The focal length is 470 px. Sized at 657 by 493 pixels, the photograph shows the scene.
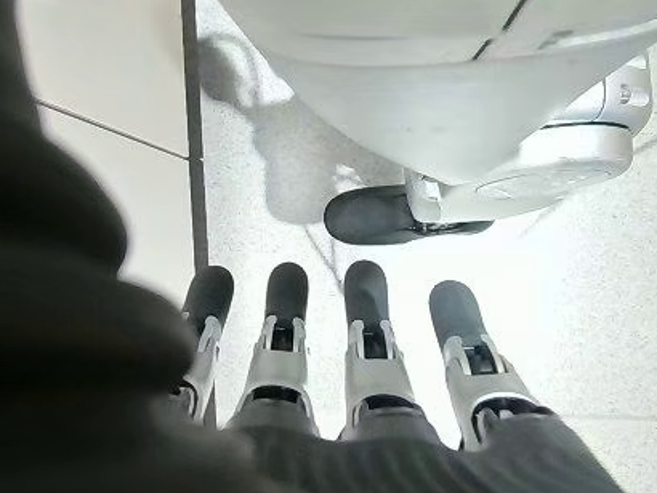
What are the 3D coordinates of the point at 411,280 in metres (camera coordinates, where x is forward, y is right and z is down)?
(0.576, 0.097, 0.042)

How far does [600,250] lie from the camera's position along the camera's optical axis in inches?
21.84

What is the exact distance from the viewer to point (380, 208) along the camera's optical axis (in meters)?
0.53

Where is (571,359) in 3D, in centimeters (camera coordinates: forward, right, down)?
(56.1, 27.4, 13.0)

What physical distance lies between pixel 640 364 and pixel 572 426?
0.10 m

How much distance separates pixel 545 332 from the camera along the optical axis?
0.56 metres

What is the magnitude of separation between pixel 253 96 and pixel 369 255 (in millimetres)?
237

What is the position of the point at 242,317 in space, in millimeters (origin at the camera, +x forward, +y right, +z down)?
(586, -108, 90)

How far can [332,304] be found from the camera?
577 millimetres

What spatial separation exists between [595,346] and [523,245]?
5.43 inches

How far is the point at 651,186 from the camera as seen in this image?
54.6 cm

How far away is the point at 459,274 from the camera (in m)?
0.57

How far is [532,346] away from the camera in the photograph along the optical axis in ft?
1.86

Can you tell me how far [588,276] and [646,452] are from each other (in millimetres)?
207

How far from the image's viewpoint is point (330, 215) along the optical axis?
0.55 m

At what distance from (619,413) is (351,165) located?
412mm

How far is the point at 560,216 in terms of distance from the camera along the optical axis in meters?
0.56
